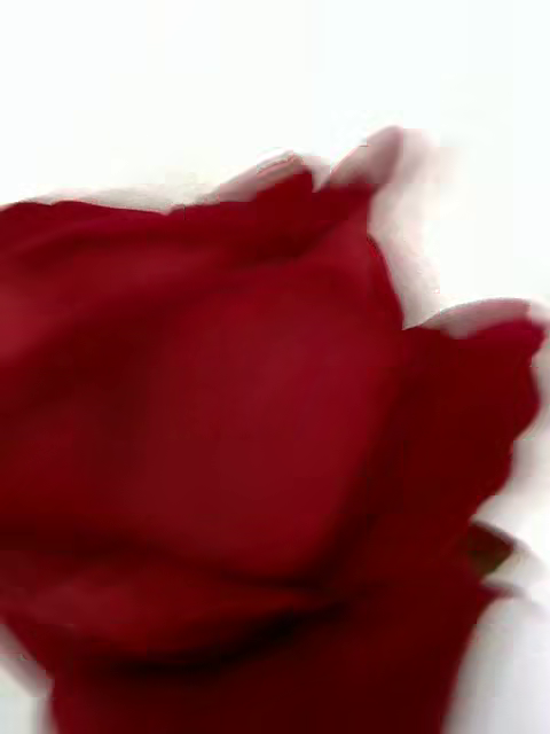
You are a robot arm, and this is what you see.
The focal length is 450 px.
| the spot at pixel column 329, row 149 distance to camera (centimetres) | 10 |
| depth to the spot at pixel column 394, row 112 (centimetres) | 10 |
| camera-to-spot at pixel column 159, row 28 distance (centimetres) | 9 |
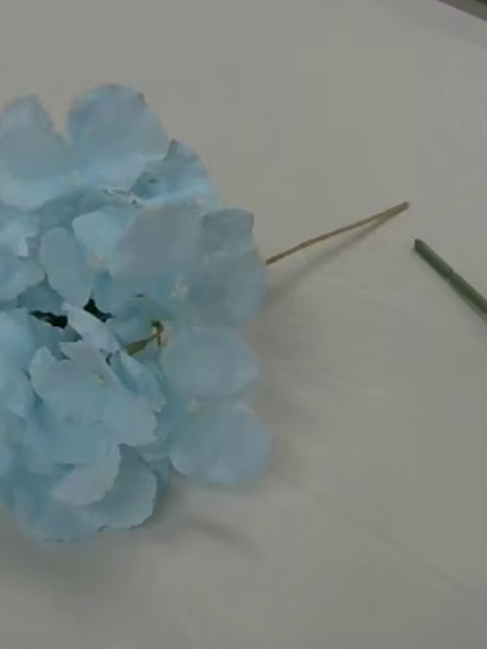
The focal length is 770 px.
| the spot at pixel column 263, row 479 distance to camera (centimetres) | 33 |
| depth to the spot at pixel column 143, row 133 (centimetres) | 29 |
| camera-to-spot at pixel column 437, row 200 distance (centimetres) | 48 |
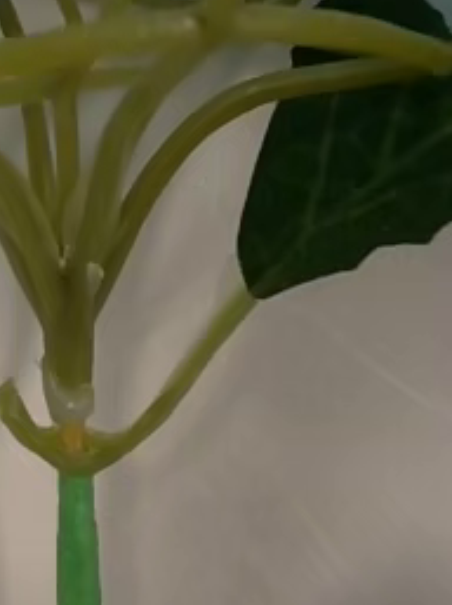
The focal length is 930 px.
| the spot at pixel column 161, row 479 distance to camera (centimetres) | 11 |
| depth to the spot at pixel column 394, row 253 (centimetres) | 11 |
| camera-to-spot at pixel column 198, row 570 distance (centimetres) | 11 |
